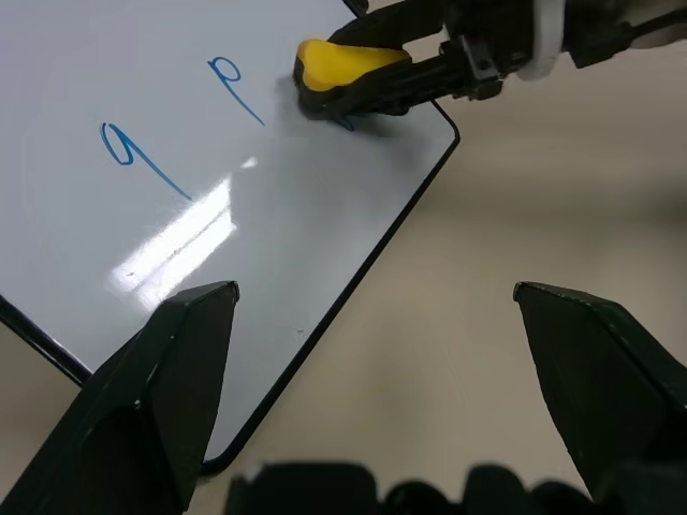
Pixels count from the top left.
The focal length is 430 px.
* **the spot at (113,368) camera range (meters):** 0.06
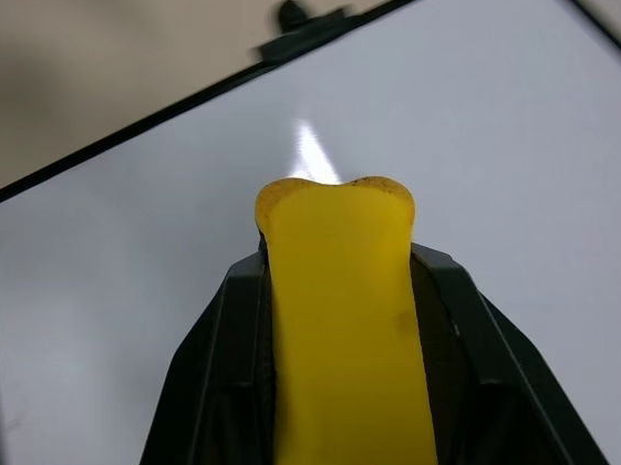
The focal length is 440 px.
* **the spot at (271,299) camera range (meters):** 0.09
